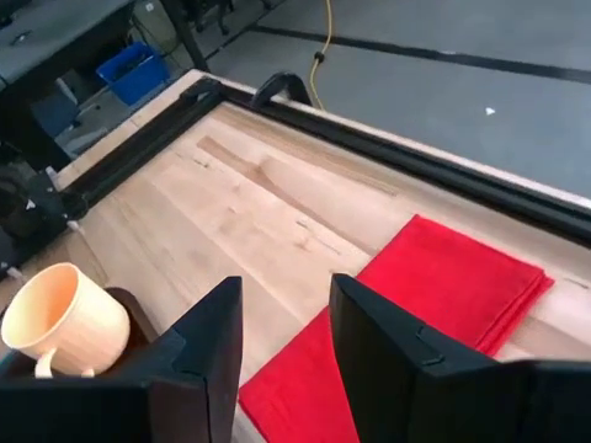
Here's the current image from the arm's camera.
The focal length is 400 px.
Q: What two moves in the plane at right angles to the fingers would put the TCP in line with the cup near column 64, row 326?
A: Just 6.5 in to the left and 5.7 in down.
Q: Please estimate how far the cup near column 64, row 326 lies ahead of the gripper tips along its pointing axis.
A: 7.3 in.
